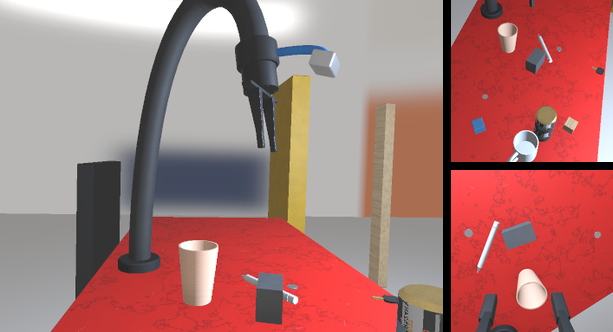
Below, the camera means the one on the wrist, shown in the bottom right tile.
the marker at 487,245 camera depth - 36 centimeters
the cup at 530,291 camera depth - 39 centimeters
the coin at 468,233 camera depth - 36 centimeters
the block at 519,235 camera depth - 33 centimeters
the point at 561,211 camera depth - 38 centimeters
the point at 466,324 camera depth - 43 centimeters
